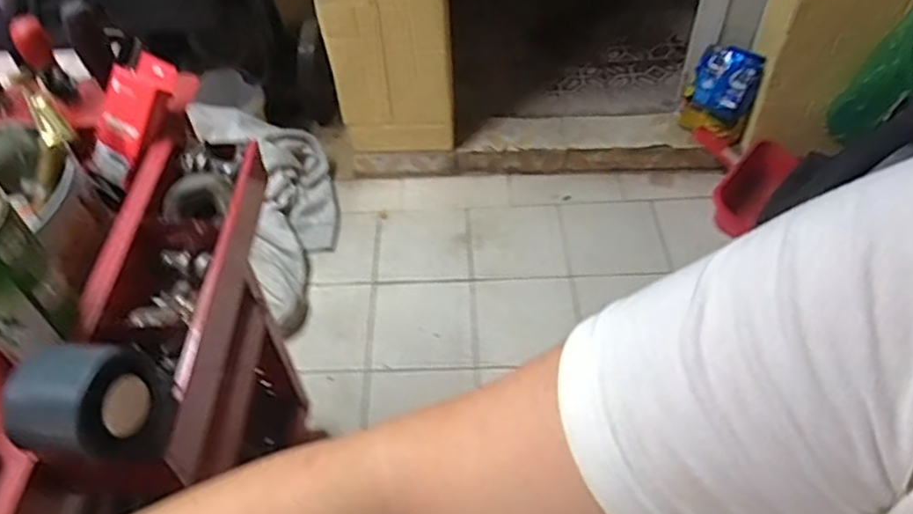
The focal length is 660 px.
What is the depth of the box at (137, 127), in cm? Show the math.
Opposite edges: (154, 55), (103, 179)
True span ≈ 12.8 cm
Span in pixels = √((154 - 103)² + (179 - 55)²) = 134 px
Distance from the camera = focal length × true span / span in pixels = 660 × 12.8 / 134 = 63.0 cm
